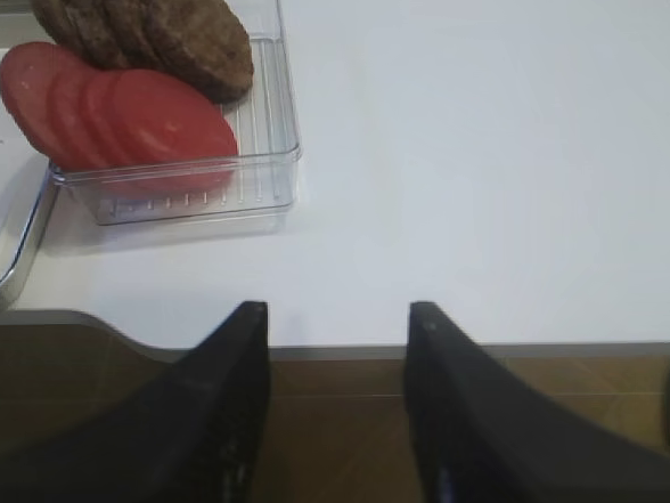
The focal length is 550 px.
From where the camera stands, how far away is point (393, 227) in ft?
1.098

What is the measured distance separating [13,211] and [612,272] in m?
0.352

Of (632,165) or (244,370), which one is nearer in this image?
(244,370)

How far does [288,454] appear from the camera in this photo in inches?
40.70

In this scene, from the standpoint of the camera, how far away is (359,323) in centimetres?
29.8

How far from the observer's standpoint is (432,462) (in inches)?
3.82

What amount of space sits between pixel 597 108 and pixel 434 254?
7.10 inches

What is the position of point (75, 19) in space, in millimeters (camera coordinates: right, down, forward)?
(-153, -137, 327)

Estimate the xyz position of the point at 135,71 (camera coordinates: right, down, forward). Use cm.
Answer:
(-11.8, -10.7, 32.8)

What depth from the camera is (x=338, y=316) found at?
300mm

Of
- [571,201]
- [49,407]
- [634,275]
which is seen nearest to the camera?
[634,275]

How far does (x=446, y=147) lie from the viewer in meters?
0.373

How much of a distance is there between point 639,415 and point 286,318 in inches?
39.77

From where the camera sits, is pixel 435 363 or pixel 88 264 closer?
pixel 435 363

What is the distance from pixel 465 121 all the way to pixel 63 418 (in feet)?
3.299

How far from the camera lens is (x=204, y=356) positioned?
0.091 meters

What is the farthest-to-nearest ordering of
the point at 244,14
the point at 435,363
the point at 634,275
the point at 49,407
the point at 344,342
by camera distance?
the point at 49,407
the point at 244,14
the point at 634,275
the point at 344,342
the point at 435,363

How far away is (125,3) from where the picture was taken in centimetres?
34.0

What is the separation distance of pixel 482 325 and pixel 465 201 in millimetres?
86

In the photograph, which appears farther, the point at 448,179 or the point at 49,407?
the point at 49,407

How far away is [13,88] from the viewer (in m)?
0.286

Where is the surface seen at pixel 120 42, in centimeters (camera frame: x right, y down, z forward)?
(-13.2, -12.8, 33.9)
